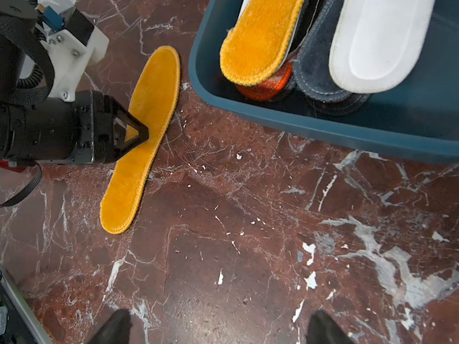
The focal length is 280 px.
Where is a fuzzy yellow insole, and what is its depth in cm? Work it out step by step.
Location: (156, 94)
Endpoints: (108, 231), (172, 47)
Span in the image = √((172 − 108)² + (231 − 47)²) = 195 px
True span ≈ 23.8 cm
Depth = focal length × true span ÷ span in the image = 280 × 23.8 ÷ 195 = 34.2 cm
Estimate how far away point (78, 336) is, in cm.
32.7
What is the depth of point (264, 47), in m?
0.23
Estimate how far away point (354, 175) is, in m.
0.23
